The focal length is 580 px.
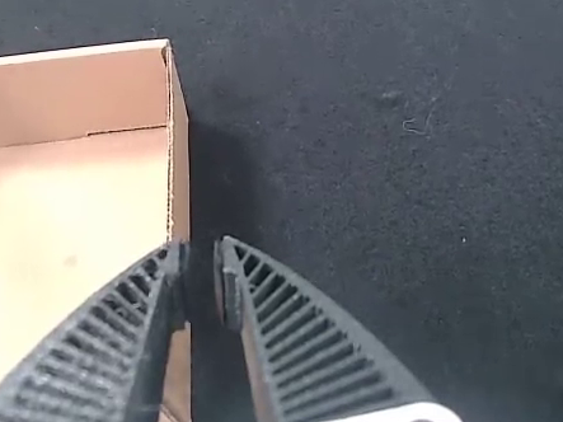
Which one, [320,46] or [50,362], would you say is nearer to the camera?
[50,362]

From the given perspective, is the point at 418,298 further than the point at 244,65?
No

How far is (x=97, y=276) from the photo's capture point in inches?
9.42

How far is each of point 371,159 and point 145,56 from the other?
11.0cm

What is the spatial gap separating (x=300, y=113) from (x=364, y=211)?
6.3 centimetres

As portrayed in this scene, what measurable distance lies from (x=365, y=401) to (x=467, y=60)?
23.9 cm

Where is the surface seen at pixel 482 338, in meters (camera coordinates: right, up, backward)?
(0.072, -0.046, -0.217)

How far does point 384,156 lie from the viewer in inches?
10.36

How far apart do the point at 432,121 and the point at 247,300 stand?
18.5cm

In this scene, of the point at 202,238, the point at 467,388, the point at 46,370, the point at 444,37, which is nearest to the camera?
the point at 46,370

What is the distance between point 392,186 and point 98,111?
14.1 centimetres

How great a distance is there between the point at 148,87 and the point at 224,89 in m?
0.05

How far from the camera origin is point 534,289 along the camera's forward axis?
22.6 cm

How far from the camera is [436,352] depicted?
0.22m

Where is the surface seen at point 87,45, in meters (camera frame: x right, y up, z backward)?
(-0.111, 0.095, -0.319)

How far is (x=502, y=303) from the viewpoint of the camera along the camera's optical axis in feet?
0.73

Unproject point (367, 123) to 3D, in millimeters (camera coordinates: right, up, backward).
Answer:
(41, 41, -274)

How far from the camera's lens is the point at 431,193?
0.25 meters

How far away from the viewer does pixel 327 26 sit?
0.31m

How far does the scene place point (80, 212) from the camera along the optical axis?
10.11 inches

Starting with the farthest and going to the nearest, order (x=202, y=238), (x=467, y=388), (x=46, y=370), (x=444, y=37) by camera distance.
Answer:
(x=444, y=37)
(x=202, y=238)
(x=467, y=388)
(x=46, y=370)

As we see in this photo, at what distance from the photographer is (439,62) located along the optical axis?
0.29 meters
